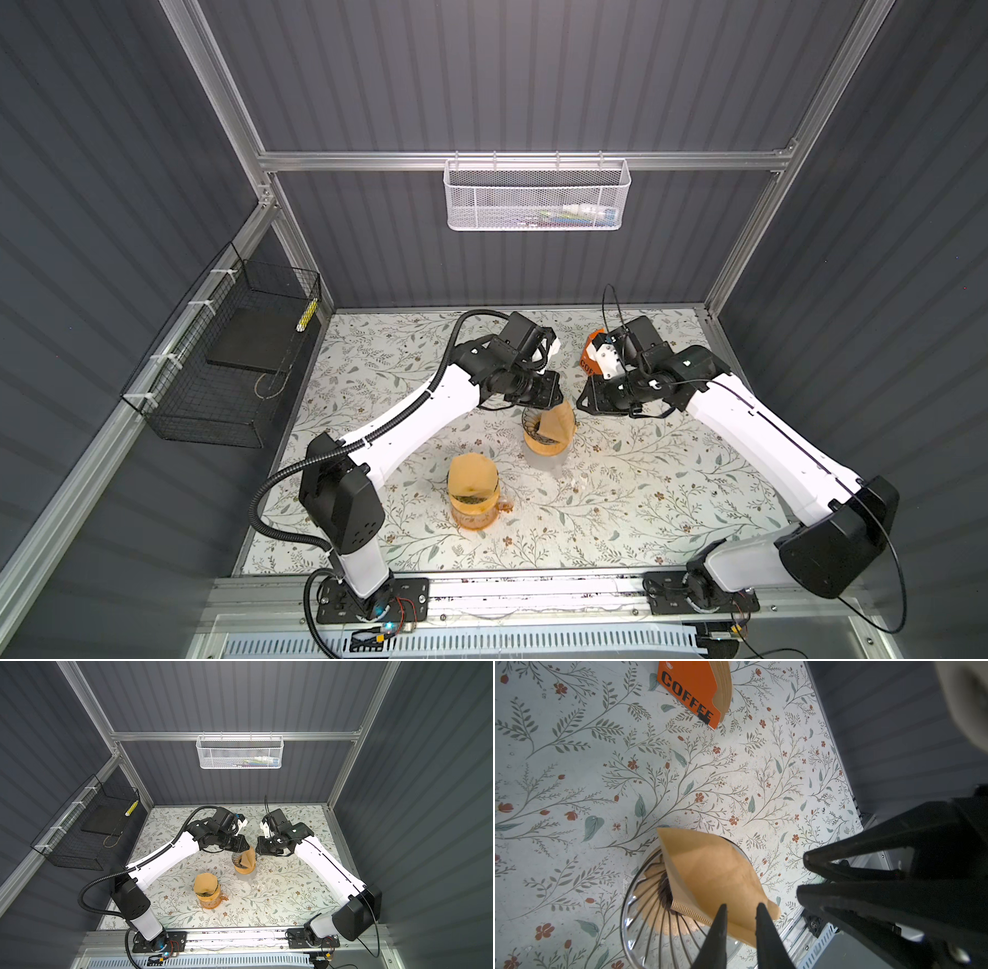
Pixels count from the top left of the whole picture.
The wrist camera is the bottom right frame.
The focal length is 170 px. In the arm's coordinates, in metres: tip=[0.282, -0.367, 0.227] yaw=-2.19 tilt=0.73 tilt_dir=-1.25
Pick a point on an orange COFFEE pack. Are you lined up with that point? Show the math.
Orange COFFEE pack: at (687, 684)
Spot straight below the gripper: (678, 862)
Error right in the image ≈ -0.003 m
Error up in the image ≈ 0.249 m
Image right, in the arm's axes = (cos(yaw), sin(yaw)) = (cos(-2.19), sin(-2.19)) = (-0.580, -0.814)
Image up, in the arm's axes = (-sin(yaw), cos(yaw)) = (0.814, -0.580)
Move = error right · image right + error up · image up = -0.003 · (-0.580, -0.814) + 0.249 · (0.814, -0.580) = (0.204, -0.142) m
Target = tip + move = (0.282, -0.367) + (0.204, -0.142) = (0.486, -0.509) m
Distance to move = √(0.204² + (-0.142)²) = 0.249 m
Lined up (within 0.02 m)? 0.249 ≥ 0.02, so no
